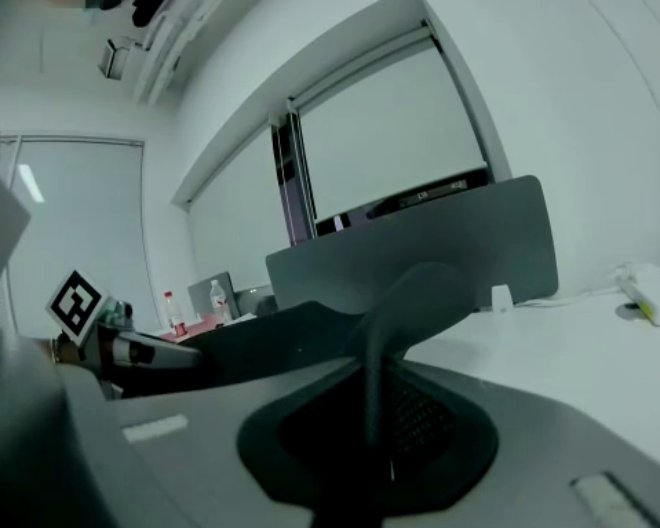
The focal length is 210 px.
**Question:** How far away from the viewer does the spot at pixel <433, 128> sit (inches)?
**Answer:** about 21.8 inches

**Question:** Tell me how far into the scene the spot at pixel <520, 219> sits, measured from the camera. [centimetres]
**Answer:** about 26.8 centimetres

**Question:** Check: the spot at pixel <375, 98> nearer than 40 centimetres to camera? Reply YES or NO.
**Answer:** NO

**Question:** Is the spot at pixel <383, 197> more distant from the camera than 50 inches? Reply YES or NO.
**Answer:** NO

